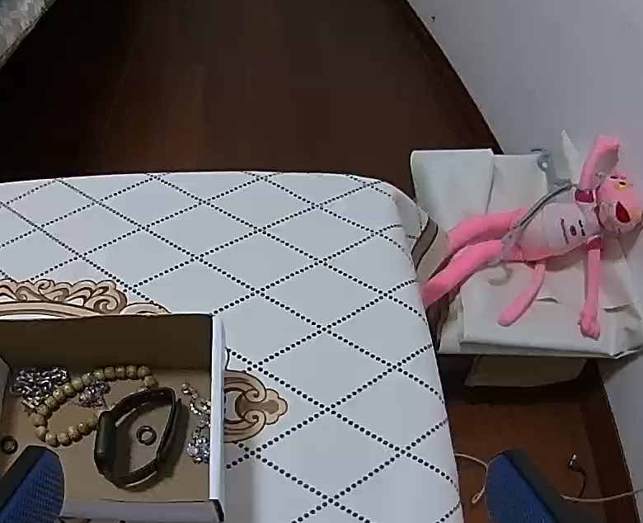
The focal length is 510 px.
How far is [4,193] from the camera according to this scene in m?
0.45

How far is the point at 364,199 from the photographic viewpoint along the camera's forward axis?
49.3 cm

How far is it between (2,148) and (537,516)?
4.647ft

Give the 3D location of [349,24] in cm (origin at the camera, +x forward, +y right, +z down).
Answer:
(172.7, 11.9, -87.1)

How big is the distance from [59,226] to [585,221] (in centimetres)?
73.6

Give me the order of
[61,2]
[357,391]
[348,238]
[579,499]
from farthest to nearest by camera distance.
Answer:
[61,2] → [579,499] → [348,238] → [357,391]

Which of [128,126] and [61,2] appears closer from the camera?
[128,126]

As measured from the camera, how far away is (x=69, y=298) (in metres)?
0.39

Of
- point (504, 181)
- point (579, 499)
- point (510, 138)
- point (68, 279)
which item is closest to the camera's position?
point (68, 279)

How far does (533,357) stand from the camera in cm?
74.9

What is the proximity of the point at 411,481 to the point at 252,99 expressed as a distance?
1.21 metres

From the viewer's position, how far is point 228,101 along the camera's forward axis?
1.33 meters

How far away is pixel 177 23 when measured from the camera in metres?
1.62

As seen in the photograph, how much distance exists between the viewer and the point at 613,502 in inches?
28.11

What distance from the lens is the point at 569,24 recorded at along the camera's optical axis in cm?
84.3

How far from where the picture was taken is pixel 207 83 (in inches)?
54.05

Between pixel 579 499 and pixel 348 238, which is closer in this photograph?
pixel 348 238

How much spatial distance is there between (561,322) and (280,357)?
547 mm

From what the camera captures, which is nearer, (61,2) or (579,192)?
(579,192)

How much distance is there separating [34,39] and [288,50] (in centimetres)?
93.9

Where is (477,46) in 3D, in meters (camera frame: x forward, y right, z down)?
(1.258, 0.432, -0.588)

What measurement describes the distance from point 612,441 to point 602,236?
35.5cm

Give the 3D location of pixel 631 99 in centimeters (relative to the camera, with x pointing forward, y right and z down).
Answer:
(70.9, 52.2, -27.9)
